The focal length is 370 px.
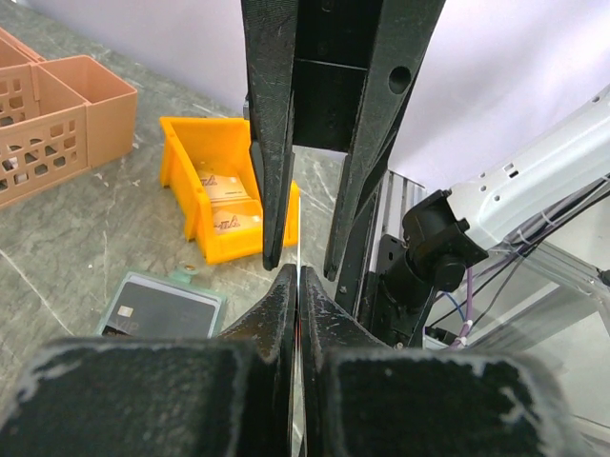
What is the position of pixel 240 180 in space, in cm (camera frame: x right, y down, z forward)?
(-8.7, -6.9, 51.0)

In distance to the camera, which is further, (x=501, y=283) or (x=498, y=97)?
(x=501, y=283)

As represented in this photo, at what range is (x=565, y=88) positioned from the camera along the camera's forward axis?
0.55 metres

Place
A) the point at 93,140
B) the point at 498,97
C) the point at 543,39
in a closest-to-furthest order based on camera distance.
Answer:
the point at 93,140, the point at 543,39, the point at 498,97

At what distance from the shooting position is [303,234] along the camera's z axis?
508 mm

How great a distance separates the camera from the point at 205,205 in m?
0.37

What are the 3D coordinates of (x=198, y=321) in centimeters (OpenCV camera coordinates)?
(-9.8, 8.4, 34.6)

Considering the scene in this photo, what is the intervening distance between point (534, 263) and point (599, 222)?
22.8 centimetres

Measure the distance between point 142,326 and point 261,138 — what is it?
252 millimetres

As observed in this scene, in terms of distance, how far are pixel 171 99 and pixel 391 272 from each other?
1.438 feet

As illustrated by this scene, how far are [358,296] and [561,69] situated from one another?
1.469ft

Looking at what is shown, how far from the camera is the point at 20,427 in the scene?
31 millimetres

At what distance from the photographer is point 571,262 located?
0.77 m

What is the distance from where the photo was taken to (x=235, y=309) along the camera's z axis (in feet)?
1.29

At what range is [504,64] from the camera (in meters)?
0.55

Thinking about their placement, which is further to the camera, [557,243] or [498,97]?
[557,243]

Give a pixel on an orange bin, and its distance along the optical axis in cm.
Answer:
[229, 249], 39.6 cm

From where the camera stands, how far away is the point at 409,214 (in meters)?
0.42
